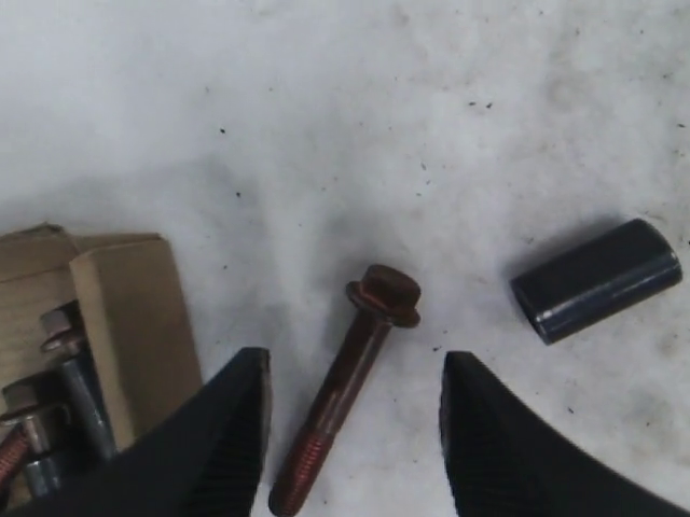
Q1. What's the range from the camera to the spot at pixel x=343, y=268?
A1. The depth of the spot at pixel x=343, y=268 is 0.145 m.

Q2. What is the true 3D distance from the spot at pixel x=82, y=215 to the spot at pixel x=300, y=500?
A2. The estimated distance from the spot at pixel x=300, y=500 to the spot at pixel x=82, y=215 is 0.100 m.

Q3. Estimate depth: the spot at pixel x=82, y=215.
A3. The picture puts the spot at pixel x=82, y=215 at a depth of 0.153 m.

Q4. Compute the depth of the spot at pixel x=576, y=437 in camera coordinates.
A4. The spot at pixel x=576, y=437 appears at a camera distance of 0.142 m.

Q5. I want to know how far the spot at pixel x=54, y=460 is from the camera.
A5. The spot at pixel x=54, y=460 appears at a camera distance of 0.142 m.

Q6. From the camera, how far is the spot at pixel x=647, y=59?
A6. Along the camera's viewing axis, the spot at pixel x=647, y=59 is 0.132 m out.

